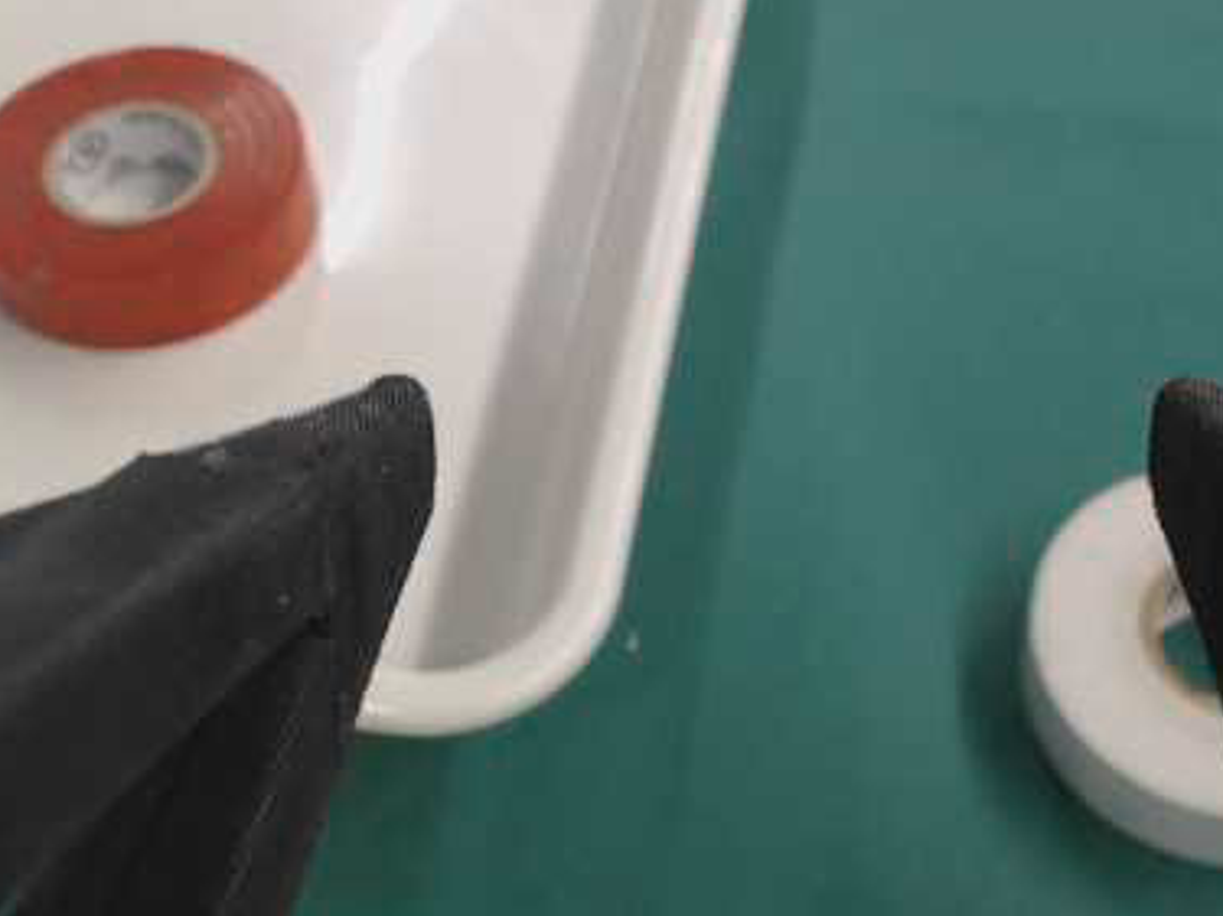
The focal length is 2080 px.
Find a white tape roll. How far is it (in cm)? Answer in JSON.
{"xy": [1143, 744], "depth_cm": 36.3}
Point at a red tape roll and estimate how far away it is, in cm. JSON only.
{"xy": [135, 190], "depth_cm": 44.2}
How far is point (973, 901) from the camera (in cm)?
36.3
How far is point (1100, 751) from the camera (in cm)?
36.1
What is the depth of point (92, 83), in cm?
45.5
